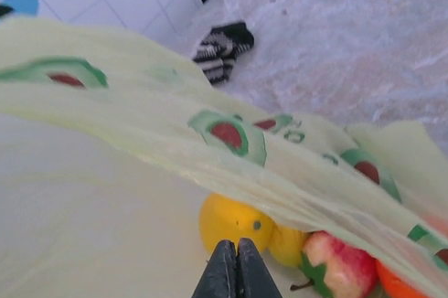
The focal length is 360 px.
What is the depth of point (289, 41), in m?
0.543
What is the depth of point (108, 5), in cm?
65.1
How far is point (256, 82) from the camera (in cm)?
51.5
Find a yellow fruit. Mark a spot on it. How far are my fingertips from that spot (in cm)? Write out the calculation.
Where the fingertips would meet: pixel (236, 259), depth ≈ 9.5 cm
Yellow fruit: pixel (286, 242), depth ≈ 30.0 cm
Forward = object depth − fingertip depth = 30.0 − 9.5 = 20.5 cm
Right of the fingertips ≈ 4.7 cm
Down from the fingertips ≈ 6.1 cm
Straight-line distance = √(forward² + right² + down²) = √(20.5² + 4.7² + 6.1²) = 21.9 cm
